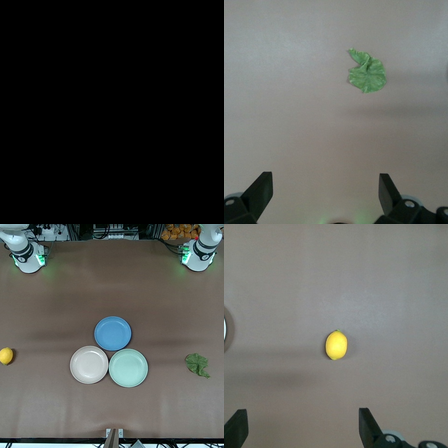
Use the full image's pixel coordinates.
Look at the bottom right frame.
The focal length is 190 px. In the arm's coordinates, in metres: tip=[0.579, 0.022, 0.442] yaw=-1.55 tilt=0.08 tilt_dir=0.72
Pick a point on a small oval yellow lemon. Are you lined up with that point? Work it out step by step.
Small oval yellow lemon: pixel (336, 345)
Spot straight below the gripper: (318, 352)
Offset right in the picture ~ 0.055 m
Offset up in the picture ~ 0.028 m
Picture right, in the arm's axes = (cos(yaw), sin(yaw)) = (cos(-1.55), sin(-1.55)) = (0.021, -1.000)
Picture up, in the arm's axes = (-sin(yaw), cos(yaw)) = (1.000, 0.021)
Move = offset right * picture right + offset up * picture up = 0.055 * (0.021, -1.000) + 0.028 * (1.000, 0.021) = (0.029, -0.054) m
New position = tip + move = (0.579, 0.022) + (0.029, -0.054) = (0.608, -0.032) m
Length of the move = sqrt(0.029**2 + (-0.054)**2) = 0.061 m
Lined up (within 0.02 m)? 0.061 >= 0.02, so no
